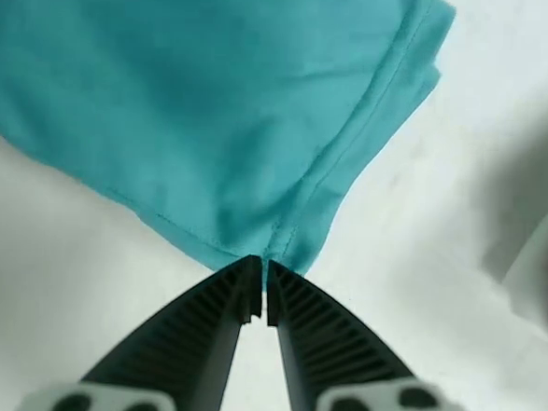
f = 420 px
farther one between point (1, 376) and point (15, 22): point (1, 376)
camera range to point (159, 214) (metres): 0.20
distance from camera to point (503, 267) (metres): 0.22
